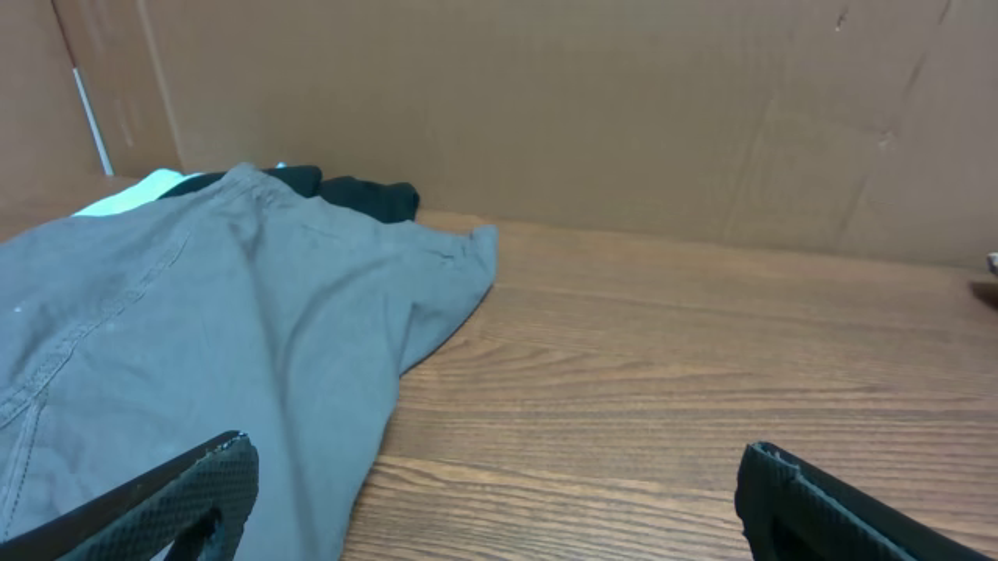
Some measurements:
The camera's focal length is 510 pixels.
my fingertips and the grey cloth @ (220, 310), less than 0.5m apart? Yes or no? Yes.
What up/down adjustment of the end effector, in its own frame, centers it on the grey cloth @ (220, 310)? Down by 0.080m.
